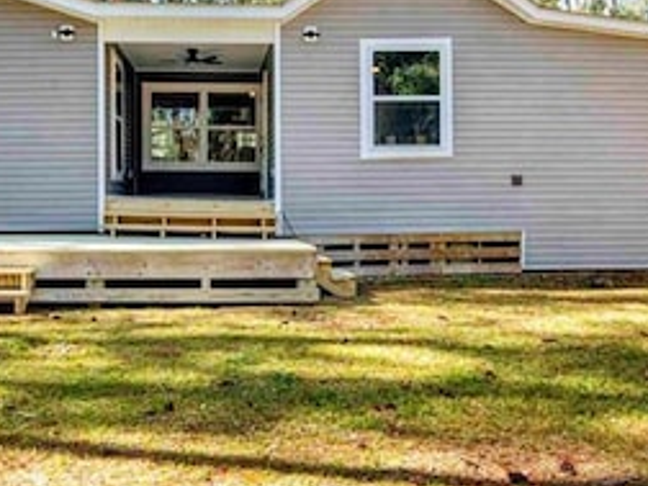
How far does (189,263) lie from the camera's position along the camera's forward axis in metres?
8.03

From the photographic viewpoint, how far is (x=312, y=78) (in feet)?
34.6

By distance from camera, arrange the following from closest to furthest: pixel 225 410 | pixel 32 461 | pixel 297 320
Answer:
pixel 32 461, pixel 225 410, pixel 297 320

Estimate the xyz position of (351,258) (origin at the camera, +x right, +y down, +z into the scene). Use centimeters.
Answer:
(29, 18, 1071)

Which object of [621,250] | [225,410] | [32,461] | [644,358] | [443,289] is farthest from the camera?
[621,250]

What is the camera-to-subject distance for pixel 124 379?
17.2 feet

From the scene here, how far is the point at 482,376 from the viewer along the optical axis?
18.2 ft

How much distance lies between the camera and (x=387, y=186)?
10780 mm

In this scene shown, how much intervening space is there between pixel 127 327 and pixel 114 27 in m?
4.67

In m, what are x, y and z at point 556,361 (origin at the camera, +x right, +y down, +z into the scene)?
(1.49, 0.77, 6.04)

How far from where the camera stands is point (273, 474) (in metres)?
3.77

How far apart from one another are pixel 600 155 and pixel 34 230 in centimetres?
692

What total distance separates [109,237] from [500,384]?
580 centimetres

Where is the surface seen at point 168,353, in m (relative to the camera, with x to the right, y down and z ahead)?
(-1.09, 0.76, 6.00)

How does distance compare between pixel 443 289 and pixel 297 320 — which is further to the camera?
pixel 443 289

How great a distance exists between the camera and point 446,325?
288 inches

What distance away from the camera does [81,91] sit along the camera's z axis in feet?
33.4

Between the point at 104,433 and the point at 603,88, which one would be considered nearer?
the point at 104,433

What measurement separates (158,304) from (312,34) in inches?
163

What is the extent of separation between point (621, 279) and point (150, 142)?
23.6 ft

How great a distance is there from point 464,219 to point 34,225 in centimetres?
519

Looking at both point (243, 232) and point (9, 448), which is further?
point (243, 232)

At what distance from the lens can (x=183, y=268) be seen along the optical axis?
26.4 feet
